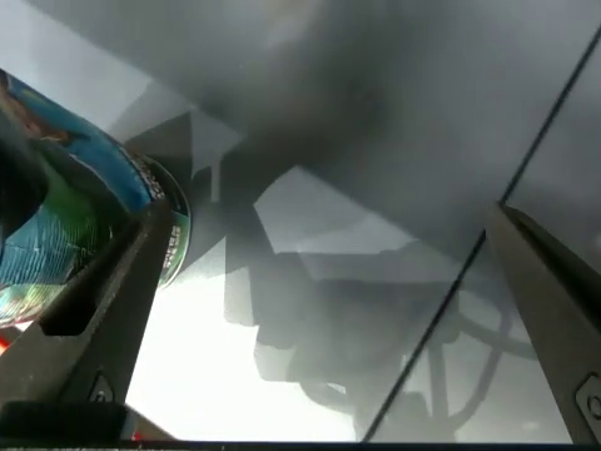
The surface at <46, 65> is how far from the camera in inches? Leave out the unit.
8.7

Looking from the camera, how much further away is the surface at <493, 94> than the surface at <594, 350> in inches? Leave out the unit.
5.2

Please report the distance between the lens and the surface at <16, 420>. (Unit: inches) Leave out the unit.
2.3

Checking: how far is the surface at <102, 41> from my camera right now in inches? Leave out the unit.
8.7

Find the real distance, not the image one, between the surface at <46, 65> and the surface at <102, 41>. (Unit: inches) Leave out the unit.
1.3

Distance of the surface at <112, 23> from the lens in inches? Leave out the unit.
8.8

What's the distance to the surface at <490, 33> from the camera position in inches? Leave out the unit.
8.4

